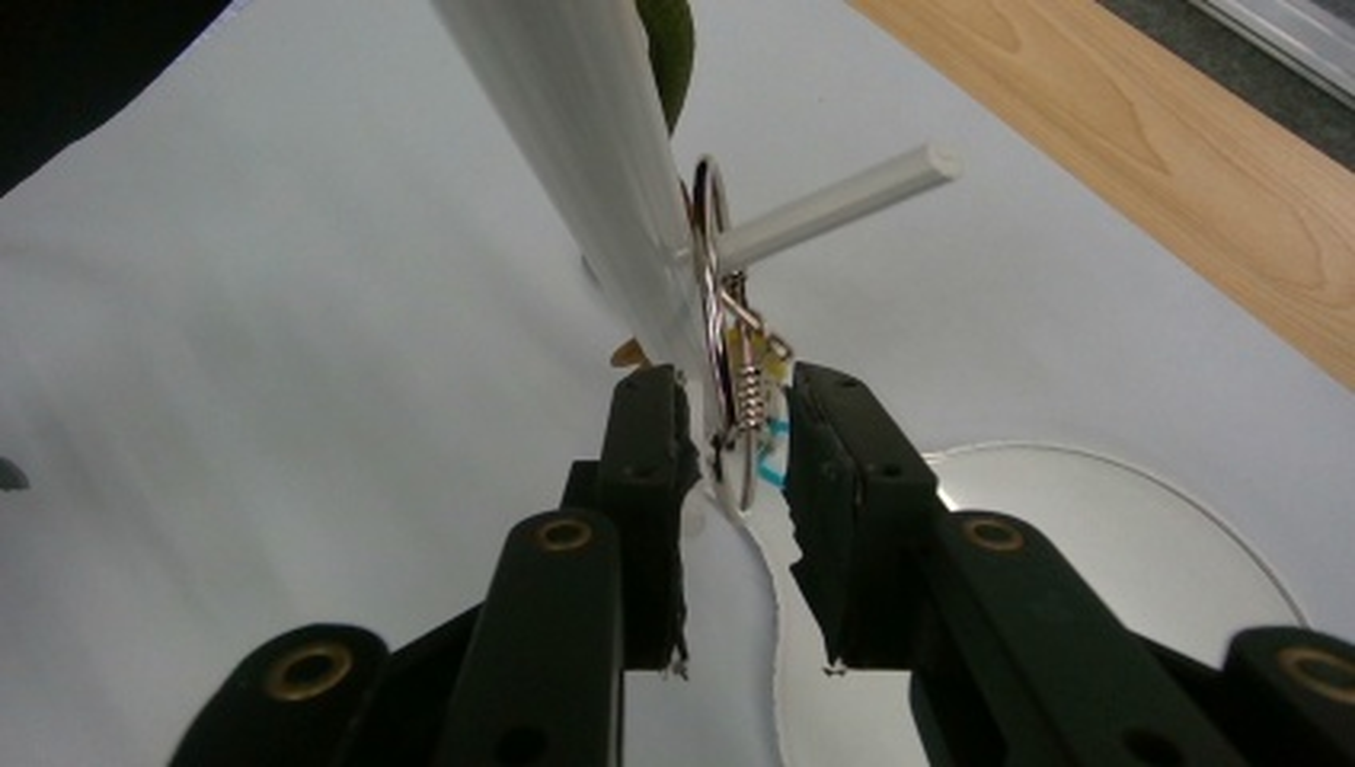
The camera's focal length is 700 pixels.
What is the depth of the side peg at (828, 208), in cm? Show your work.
Physical size ≈ 3.9 cm
Endpoints: (720, 255), (949, 157)
Size in pixels = √((949 − 720)² + (255 − 157)²) = 249 px
Distance from the camera = focal length × physical size ÷ size in pixels = 700 × 3.9 ÷ 249 = 11.0 cm
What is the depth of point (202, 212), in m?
0.337
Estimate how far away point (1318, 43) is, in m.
0.919
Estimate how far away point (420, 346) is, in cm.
29.9
